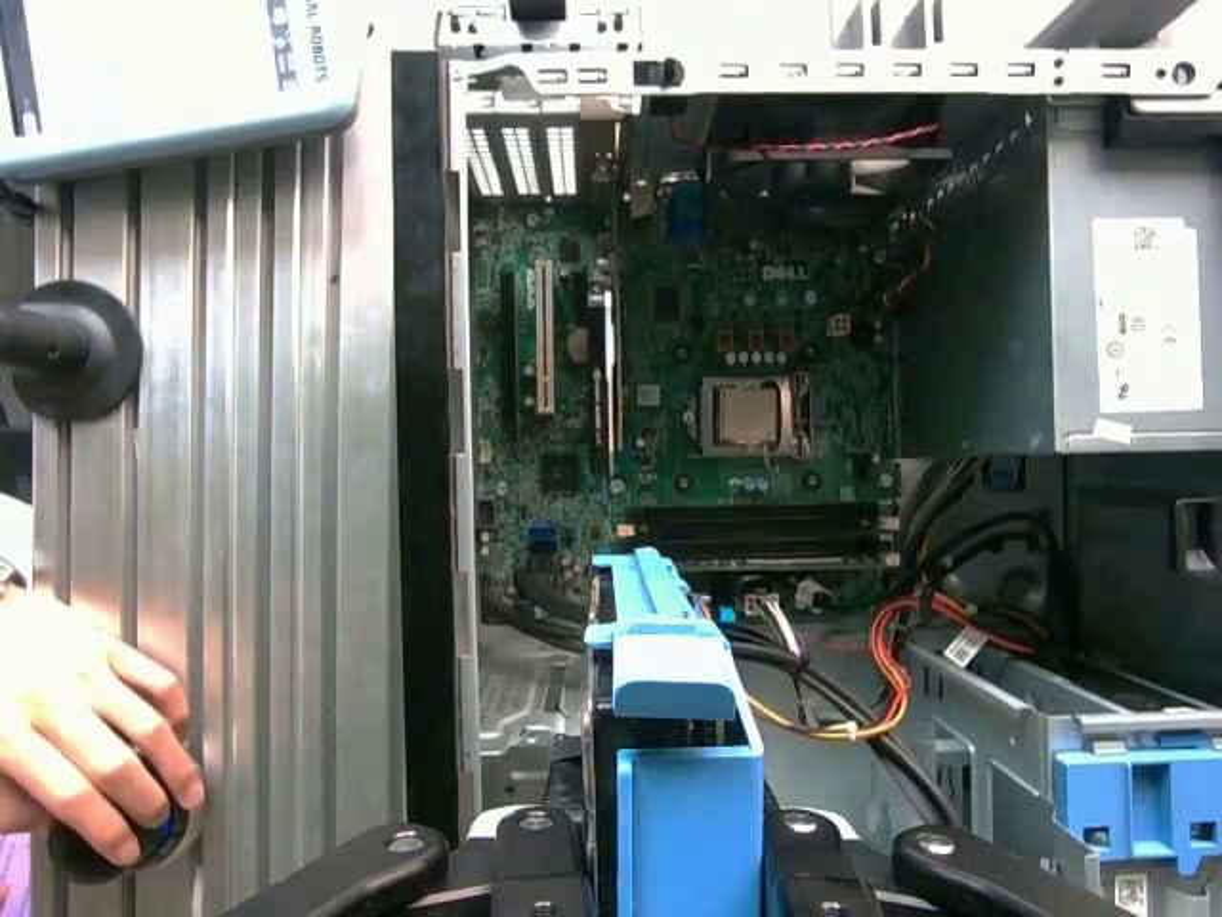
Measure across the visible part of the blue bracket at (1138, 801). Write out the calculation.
Physical size ≈ 4.1 cm
Edge pixels: (1136, 752), (1142, 858)
Apparent size = √((1142 - 1136)² + (858 - 752)²) = 106 px
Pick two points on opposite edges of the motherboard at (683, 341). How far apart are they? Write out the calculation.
Physical size ≈ 20.6 cm
Edge pixels: (680, 186), (689, 566)
Apparent size = √((689 - 680)² + (566 - 186)²) = 380 px
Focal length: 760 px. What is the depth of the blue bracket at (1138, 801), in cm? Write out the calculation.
Distance = focal length · physical size / apparent size = 760 · 4.1 / 106 = 29.4 cm
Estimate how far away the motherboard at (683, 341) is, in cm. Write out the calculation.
Distance = focal length · physical size / apparent size = 760 · 20.6 / 380 = 41.2 cm
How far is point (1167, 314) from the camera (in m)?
0.301
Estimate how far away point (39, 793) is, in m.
0.376
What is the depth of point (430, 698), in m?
0.277
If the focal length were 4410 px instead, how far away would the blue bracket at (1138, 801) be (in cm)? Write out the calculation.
Distance = focal length · physical size / apparent size = 4410 · 4.1 / 106 = 170.6 cm
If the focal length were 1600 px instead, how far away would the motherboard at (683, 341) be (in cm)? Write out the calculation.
Distance = focal length · physical size / apparent size = 1600 · 20.6 / 380 = 86.7 cm
